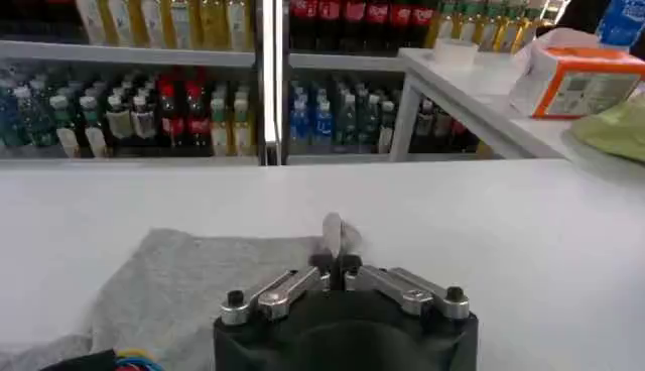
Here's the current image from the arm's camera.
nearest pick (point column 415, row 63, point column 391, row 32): Point column 415, row 63.
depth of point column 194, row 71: 98.9cm.
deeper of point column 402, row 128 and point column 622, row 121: Point column 402, row 128.
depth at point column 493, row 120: 54.2cm.
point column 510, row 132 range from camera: 49.9cm.
